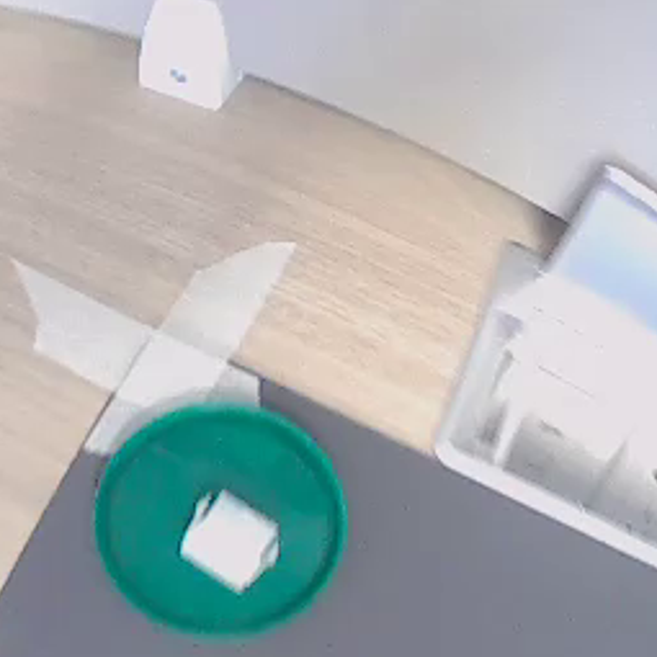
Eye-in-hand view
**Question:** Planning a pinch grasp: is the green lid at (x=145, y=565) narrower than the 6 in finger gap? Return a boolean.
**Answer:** True

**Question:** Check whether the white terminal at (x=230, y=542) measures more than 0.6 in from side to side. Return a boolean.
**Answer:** True

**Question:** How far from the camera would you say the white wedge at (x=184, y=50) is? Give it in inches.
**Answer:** 12.0

